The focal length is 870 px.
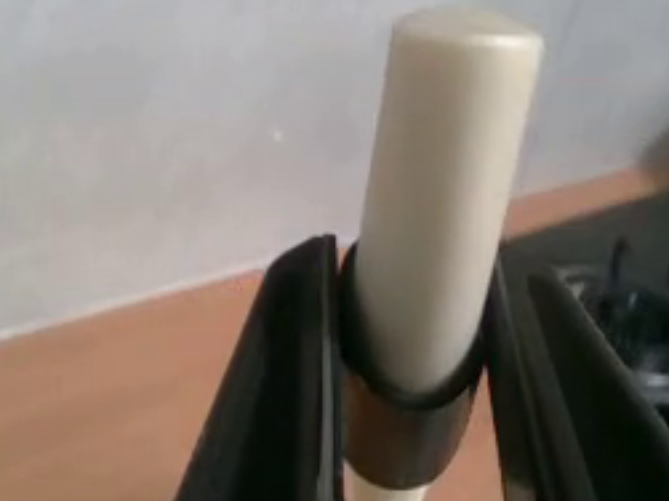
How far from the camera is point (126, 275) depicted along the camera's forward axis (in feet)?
2.498

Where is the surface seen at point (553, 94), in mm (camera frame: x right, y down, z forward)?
(224, -160, 907)

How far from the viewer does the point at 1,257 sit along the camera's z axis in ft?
2.271

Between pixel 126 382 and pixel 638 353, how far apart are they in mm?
425

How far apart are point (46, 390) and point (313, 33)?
353 millimetres

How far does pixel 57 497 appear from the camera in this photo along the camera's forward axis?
0.580 meters

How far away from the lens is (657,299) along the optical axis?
2.587 ft

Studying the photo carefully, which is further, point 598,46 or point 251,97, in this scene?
point 598,46

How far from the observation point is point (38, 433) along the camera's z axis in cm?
62.7

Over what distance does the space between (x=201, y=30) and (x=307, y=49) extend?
0.096 meters

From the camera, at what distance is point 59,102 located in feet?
2.119

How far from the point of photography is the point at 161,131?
69.9 cm

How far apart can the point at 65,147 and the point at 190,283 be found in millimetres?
191

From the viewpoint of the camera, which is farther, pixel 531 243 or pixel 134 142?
pixel 531 243

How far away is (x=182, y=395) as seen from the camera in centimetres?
68.4

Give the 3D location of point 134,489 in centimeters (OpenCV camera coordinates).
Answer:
(-14.0, 16.6, 59.8)

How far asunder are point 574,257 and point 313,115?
30.3 centimetres

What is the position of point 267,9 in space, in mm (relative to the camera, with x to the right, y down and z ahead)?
(-52, -185, 685)

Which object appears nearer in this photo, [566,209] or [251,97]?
[251,97]

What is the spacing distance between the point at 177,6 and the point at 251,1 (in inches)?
2.35

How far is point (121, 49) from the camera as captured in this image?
2.118 feet
